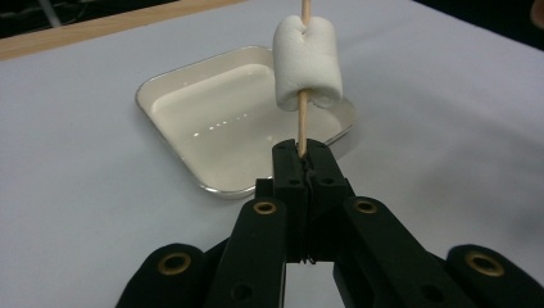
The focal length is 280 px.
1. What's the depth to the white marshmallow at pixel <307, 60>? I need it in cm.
12.4 cm
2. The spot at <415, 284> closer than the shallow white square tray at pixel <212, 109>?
yep
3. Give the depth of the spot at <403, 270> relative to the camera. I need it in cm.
5.2 cm
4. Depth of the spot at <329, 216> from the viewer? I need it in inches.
3.1 in
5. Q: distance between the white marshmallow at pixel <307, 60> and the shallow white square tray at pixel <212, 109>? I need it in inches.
5.9 in
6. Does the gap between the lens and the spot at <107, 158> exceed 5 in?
yep
